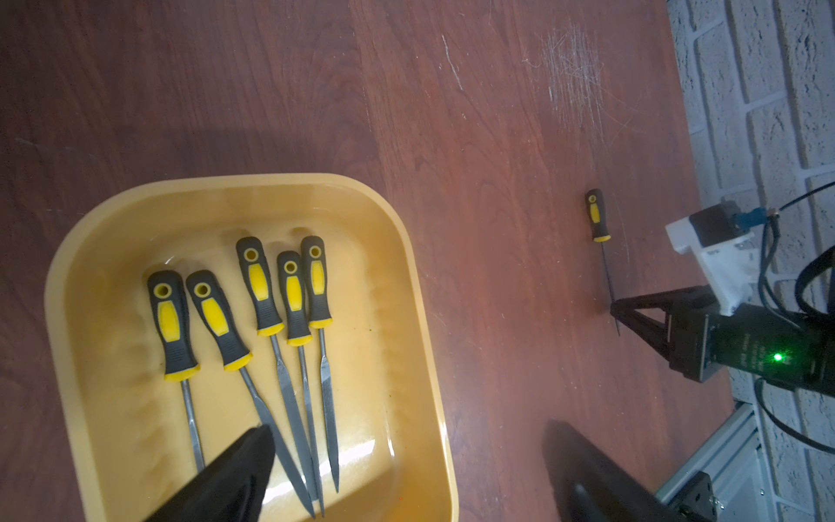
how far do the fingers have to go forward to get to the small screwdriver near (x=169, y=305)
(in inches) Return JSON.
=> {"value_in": 3.3}
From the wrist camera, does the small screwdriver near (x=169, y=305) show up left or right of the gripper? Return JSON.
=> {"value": "left"}
